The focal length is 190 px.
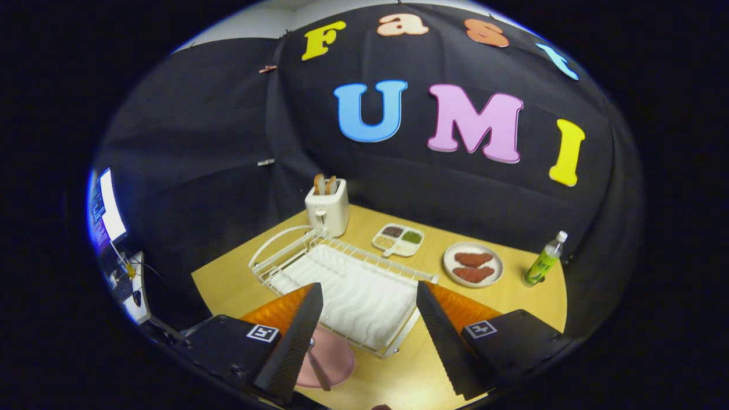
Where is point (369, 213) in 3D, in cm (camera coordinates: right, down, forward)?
(2.0, 4.0, 81.3)

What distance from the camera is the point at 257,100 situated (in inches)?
30.85

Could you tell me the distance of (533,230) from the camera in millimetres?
526

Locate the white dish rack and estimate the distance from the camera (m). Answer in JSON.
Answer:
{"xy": [348, 284], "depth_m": 0.435}

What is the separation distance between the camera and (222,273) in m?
0.439

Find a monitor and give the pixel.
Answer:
(105, 213)

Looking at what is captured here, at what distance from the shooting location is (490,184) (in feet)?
1.894

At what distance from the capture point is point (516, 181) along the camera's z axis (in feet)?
1.706

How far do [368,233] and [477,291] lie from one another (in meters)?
0.425

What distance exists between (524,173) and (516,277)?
0.412 metres

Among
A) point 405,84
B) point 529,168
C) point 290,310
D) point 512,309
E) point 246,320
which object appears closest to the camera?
point 246,320

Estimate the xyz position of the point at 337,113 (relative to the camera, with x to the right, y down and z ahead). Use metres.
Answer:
(-0.124, -0.477, 0.765)

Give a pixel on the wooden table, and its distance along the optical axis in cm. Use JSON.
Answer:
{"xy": [518, 296], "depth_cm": 33.2}

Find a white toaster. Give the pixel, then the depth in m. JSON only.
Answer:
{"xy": [327, 208], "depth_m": 0.575}

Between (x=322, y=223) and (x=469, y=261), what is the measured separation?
1.558 ft

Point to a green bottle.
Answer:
(546,259)

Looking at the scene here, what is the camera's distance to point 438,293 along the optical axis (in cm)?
11.5

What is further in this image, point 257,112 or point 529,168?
point 257,112

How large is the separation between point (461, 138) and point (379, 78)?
1.421 feet

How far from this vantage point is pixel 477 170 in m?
0.587

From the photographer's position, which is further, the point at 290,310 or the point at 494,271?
the point at 494,271

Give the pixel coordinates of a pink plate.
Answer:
[334, 360]

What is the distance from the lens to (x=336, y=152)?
85.7 cm
